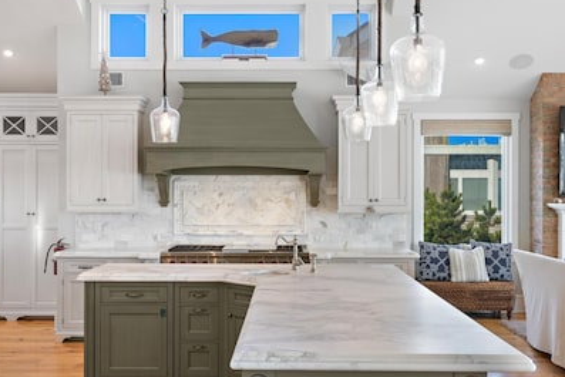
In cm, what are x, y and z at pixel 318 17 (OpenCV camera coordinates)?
(36, -171, 635)

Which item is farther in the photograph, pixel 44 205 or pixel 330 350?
pixel 44 205

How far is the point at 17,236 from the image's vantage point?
22.4 ft

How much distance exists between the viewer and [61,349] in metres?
5.63

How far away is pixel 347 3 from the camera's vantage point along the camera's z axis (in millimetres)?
6355

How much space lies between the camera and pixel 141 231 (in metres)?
6.40

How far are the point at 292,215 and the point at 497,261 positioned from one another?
7.63ft

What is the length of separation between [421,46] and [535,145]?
5.45m

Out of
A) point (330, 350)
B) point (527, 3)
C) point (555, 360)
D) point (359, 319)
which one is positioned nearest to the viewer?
point (330, 350)

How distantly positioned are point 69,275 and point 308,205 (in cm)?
241

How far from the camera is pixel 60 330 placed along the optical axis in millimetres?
5879

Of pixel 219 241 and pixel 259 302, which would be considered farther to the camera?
pixel 219 241

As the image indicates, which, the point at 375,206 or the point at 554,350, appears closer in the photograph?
the point at 554,350

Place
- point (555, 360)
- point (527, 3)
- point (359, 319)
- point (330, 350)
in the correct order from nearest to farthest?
1. point (330, 350)
2. point (359, 319)
3. point (555, 360)
4. point (527, 3)

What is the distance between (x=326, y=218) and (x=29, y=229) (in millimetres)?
3226

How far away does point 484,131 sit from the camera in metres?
7.25

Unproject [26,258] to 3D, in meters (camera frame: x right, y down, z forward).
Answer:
(-2.78, 0.76, 6.84)

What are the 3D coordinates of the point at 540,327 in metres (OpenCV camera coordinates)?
(2.19, 1.19, 5.37)

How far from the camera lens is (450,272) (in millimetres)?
6758

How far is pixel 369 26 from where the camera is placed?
641 cm

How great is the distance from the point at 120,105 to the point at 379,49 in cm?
357

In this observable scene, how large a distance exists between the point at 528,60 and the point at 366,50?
1773mm

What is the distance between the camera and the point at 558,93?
6912 millimetres
